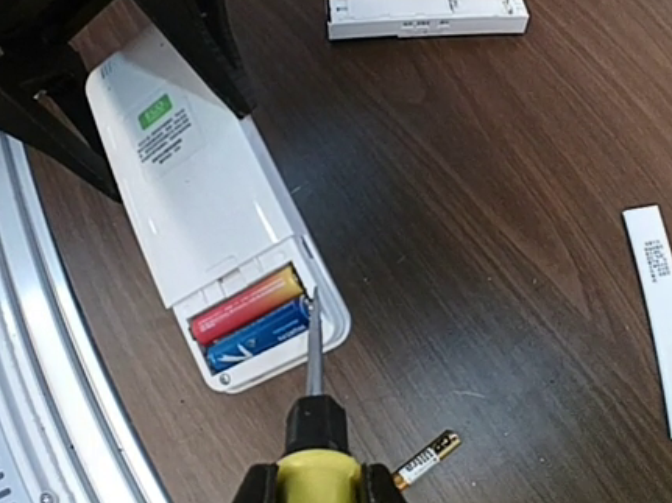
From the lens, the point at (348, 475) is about 9.1 cm away.
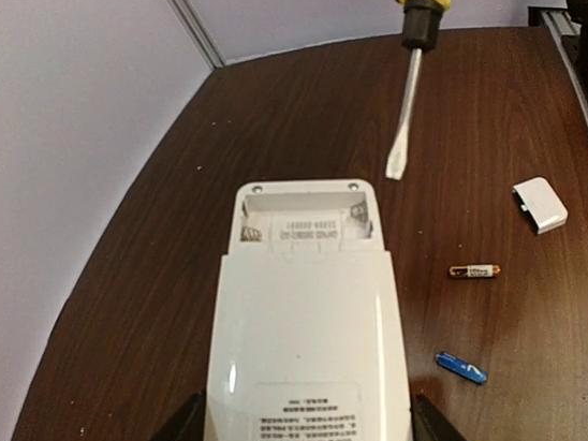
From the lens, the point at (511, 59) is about 42.9 cm away.
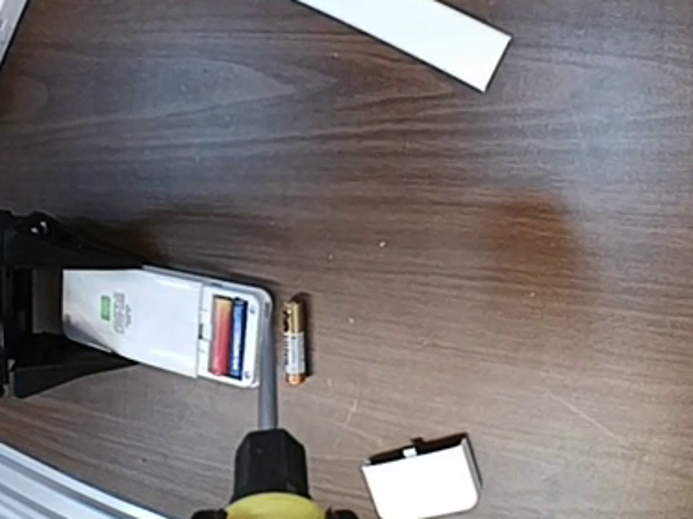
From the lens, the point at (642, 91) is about 25.7 cm away.
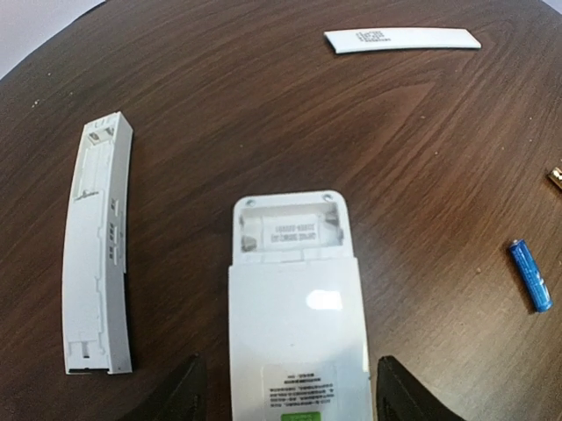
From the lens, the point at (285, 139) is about 16.8 cm away.
